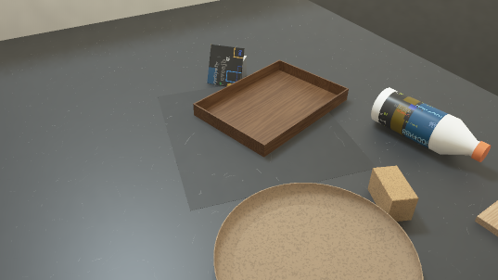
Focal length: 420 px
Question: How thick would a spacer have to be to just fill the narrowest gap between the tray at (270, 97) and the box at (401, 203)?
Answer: 15.8 cm

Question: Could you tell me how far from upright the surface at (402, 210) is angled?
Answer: 0 deg

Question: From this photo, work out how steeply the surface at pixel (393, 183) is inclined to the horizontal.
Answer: 0 deg

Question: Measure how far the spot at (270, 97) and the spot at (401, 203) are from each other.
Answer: 35.0 cm

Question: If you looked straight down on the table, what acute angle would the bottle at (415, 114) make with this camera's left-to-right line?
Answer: 48 deg

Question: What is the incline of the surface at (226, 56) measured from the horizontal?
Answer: 64 deg

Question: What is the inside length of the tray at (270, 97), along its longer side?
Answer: 23.9 cm

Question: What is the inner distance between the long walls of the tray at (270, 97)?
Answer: 16.9 cm

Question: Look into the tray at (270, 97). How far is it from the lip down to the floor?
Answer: 2.3 cm

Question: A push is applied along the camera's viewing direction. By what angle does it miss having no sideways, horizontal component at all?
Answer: 52 deg

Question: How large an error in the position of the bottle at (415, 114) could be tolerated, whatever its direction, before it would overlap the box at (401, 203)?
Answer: 10.6 cm

